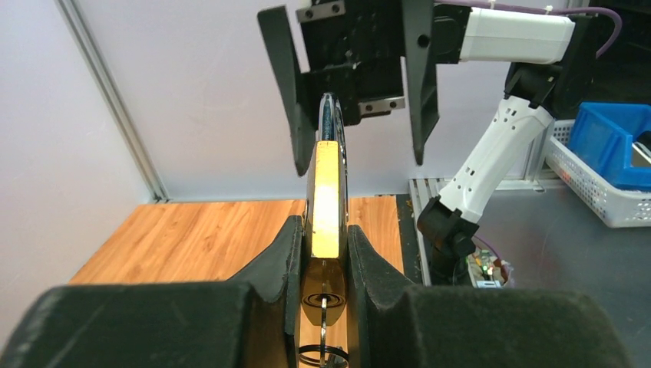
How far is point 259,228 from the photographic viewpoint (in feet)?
2.56

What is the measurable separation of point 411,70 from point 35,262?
792mm

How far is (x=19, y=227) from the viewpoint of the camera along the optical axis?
0.61 meters

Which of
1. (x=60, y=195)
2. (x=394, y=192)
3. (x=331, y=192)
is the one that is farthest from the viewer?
(x=394, y=192)

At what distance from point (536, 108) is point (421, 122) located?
1.145 ft

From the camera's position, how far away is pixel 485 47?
37.6cm

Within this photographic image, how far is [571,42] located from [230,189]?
32.60 inches

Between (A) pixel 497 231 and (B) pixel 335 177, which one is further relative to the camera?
(A) pixel 497 231

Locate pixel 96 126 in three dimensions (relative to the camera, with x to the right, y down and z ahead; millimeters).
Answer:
(-562, -147, 784)

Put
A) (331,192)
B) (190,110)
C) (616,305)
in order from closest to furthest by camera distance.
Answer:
1. (331,192)
2. (616,305)
3. (190,110)

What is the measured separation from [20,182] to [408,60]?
755 millimetres

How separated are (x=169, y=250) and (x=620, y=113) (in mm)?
1091

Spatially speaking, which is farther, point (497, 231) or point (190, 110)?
point (190, 110)

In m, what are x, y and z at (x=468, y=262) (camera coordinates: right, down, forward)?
(0.259, 0.142, 0.623)

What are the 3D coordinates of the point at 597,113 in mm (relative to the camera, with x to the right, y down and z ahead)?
(596, -166, 733)

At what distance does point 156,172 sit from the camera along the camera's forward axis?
3.100ft

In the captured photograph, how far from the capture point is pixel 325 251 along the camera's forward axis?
0.323 ft

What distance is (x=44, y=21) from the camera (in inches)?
26.18

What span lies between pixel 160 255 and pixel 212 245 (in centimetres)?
11.7

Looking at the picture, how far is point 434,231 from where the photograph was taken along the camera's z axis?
532mm

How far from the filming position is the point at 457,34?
0.33 m

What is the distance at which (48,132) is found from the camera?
2.196 feet

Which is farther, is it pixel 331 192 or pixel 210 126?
pixel 210 126
